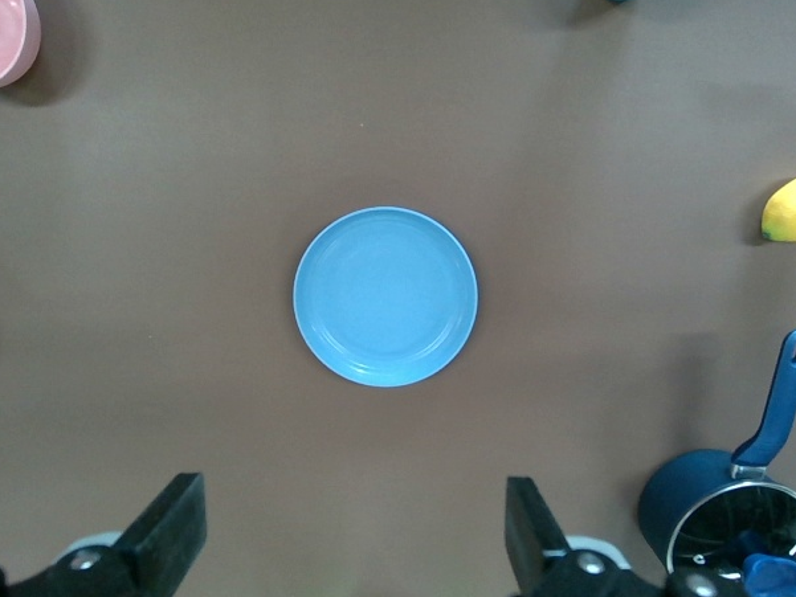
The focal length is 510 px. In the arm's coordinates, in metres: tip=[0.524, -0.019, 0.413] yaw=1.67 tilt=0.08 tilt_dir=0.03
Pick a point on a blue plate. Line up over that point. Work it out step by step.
Blue plate: pixel (386, 297)
Spot straight below the gripper: (382, 284)
Offset right in the image ~ 0.004 m
Offset up in the image ~ -0.014 m
Image right, in the arm's axes = (cos(yaw), sin(yaw)) = (cos(1.67), sin(1.67)) = (-0.099, 0.995)
Image up, in the arm's axes = (-sin(yaw), cos(yaw)) = (-0.995, -0.099)
Move = offset right * image right + offset up * image up = 0.004 * (-0.099, 0.995) + (-0.014) * (-0.995, -0.099) = (0.014, 0.005) m
Target = tip + move = (0.524, -0.019) + (0.014, 0.005) = (0.538, -0.014) m
Distance to move = sqrt(0.014**2 + 0.005**2) = 0.015 m
Lined up already (within 0.02 m)? 0.015 < 0.02, so yes
